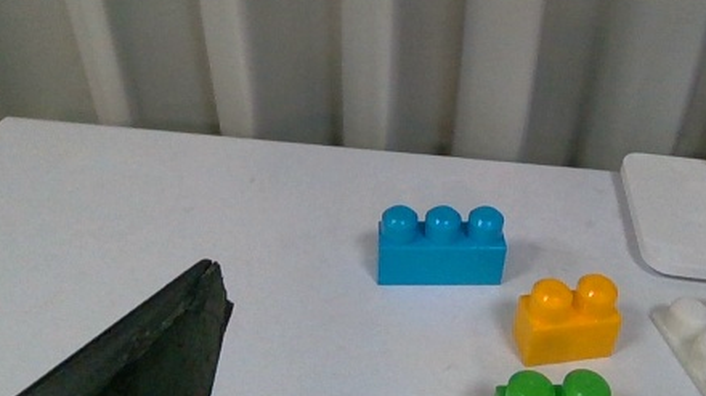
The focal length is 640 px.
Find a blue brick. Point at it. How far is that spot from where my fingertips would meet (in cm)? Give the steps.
Where the fingertips would meet: pixel (489, 281), depth ≈ 10.2 cm
Blue brick: pixel (442, 250), depth ≈ 48.0 cm
Forward = object depth − fingertip depth = 48.0 − 10.2 = 37.8 cm
Right of the fingertips ≈ 0.3 cm
Down from the fingertips ≈ 4.6 cm
Total distance = √(forward² + right² + down²) = √(37.8² + 0.3² + 4.6²) = 38.1 cm
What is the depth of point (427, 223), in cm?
47.9
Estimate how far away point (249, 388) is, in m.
0.414
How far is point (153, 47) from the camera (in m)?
0.702
